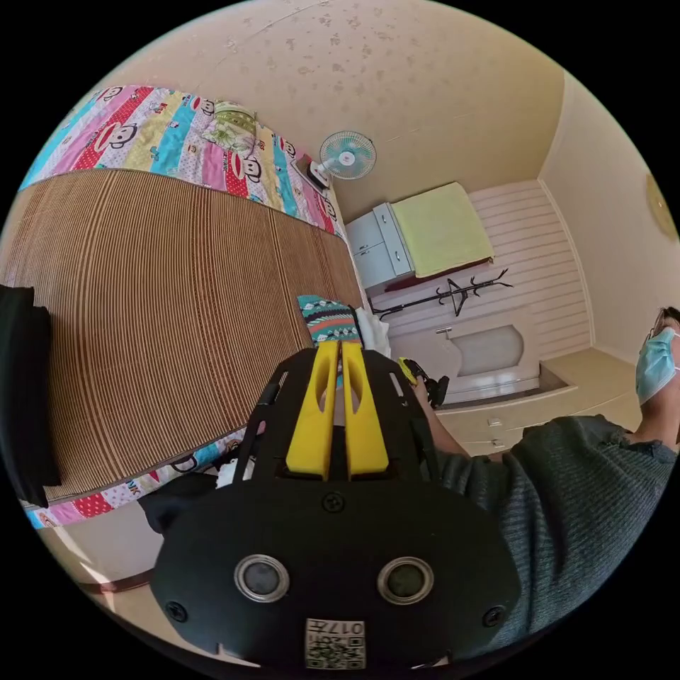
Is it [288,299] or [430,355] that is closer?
[288,299]

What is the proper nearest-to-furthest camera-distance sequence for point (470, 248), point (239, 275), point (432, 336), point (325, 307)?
point (239, 275) < point (325, 307) < point (470, 248) < point (432, 336)

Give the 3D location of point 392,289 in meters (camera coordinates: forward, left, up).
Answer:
(2.353, -0.585, 0.698)

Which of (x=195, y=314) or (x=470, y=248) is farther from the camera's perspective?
(x=470, y=248)

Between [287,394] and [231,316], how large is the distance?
540mm

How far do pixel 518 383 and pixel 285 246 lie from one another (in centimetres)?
289.0

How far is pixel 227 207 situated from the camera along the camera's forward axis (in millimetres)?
525

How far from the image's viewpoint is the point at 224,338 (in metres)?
0.489

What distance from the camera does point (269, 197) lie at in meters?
0.710

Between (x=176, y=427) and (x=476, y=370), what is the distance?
279.6 centimetres

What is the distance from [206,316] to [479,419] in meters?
1.845

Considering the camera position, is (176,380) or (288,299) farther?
(288,299)

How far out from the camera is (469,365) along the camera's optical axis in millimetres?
2235

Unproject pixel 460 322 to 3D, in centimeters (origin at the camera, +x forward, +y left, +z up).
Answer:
(214.8, -140.1, 28.0)

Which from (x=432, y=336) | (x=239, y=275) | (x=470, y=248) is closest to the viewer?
(x=239, y=275)

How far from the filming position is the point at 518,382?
76.10 inches

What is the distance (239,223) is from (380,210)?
1942 mm

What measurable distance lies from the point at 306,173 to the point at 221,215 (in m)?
0.875

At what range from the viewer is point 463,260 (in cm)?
176.7

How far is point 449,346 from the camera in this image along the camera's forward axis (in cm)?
229.6

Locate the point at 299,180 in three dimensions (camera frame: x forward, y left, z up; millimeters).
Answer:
(926, 273, 987)

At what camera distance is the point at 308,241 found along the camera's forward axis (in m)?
0.890

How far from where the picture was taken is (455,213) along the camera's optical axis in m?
1.684
